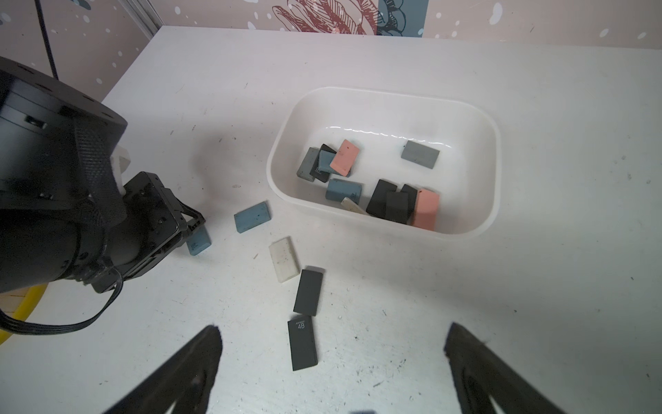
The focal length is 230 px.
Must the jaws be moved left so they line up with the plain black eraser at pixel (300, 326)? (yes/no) Yes.
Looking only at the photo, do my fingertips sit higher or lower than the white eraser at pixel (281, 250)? Lower.
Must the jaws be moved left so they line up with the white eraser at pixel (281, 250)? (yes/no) Yes.
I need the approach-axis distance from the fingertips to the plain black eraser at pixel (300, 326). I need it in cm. 10.6
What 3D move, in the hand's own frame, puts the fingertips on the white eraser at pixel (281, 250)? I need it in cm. 6.3 to the left / 8.7 down / 16.9 forward
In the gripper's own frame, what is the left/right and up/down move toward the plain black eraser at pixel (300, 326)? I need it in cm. 3.5 to the left / 13.3 down
